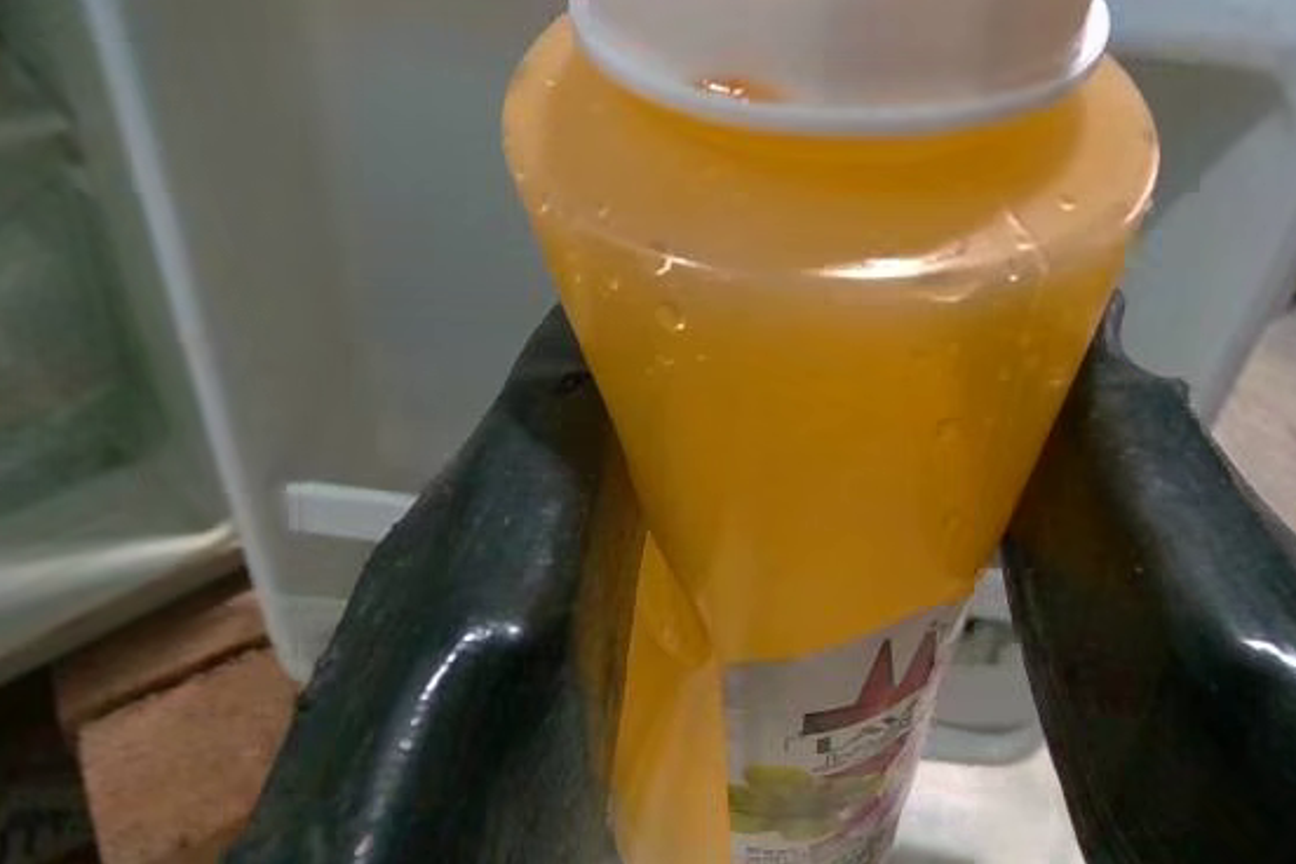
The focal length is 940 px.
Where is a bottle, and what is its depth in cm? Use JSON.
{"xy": [829, 142], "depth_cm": 5.8}
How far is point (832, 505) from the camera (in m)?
0.067
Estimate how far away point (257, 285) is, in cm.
32.3
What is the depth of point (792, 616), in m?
0.079
